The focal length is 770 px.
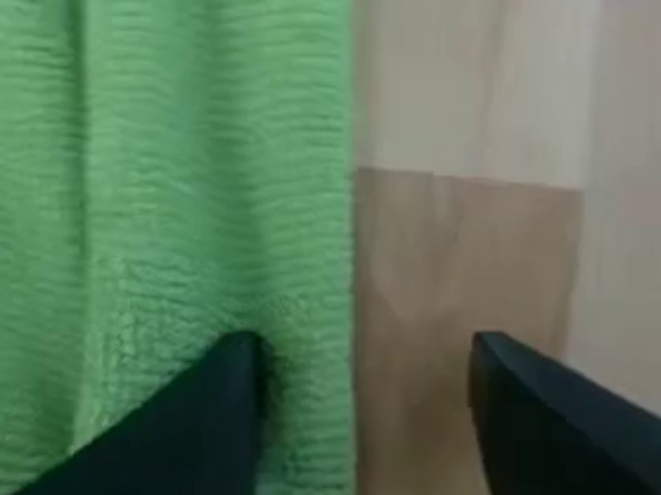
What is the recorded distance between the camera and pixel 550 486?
81 millimetres

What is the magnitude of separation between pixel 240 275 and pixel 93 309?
0.073 ft

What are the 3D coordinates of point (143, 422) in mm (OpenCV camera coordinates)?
(-19, 17, 75)

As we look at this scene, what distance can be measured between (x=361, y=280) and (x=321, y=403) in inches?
0.77

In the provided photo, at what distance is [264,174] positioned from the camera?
0.115 m

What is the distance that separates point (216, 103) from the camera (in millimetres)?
116

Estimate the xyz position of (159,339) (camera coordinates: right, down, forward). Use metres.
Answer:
(-0.025, 0.013, 0.110)

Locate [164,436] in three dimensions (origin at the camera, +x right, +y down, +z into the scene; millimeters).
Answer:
(-16, 18, 72)

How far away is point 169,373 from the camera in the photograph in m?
0.110

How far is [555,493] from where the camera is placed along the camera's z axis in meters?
0.080

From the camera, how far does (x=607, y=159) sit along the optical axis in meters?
0.113

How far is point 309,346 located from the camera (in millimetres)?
112

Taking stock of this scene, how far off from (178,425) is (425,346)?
0.050 metres

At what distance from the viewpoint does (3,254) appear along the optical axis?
0.385 ft

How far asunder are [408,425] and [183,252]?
0.137 ft

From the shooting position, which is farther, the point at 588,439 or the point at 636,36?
the point at 636,36

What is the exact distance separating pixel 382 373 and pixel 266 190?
0.032m

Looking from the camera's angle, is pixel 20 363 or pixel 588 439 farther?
pixel 20 363

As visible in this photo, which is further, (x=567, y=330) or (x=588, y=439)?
(x=567, y=330)

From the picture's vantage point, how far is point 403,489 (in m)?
0.114
